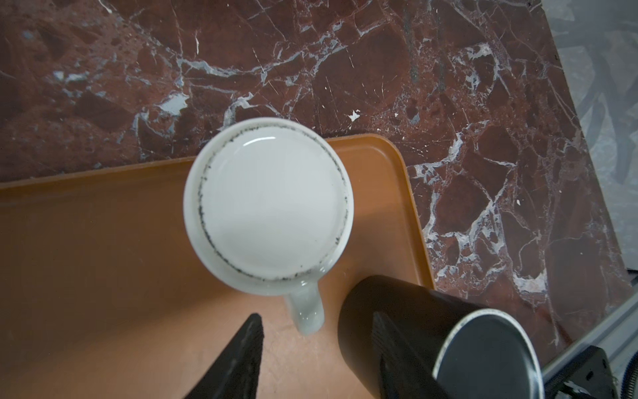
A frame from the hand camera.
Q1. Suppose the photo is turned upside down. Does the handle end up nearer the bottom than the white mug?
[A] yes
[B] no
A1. [B] no

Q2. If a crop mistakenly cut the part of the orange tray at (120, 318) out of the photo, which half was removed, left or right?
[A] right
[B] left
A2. [B] left

